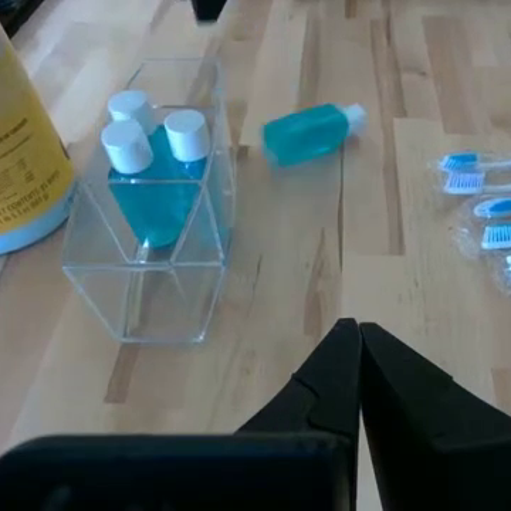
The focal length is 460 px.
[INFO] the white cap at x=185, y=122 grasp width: 2.1 cm
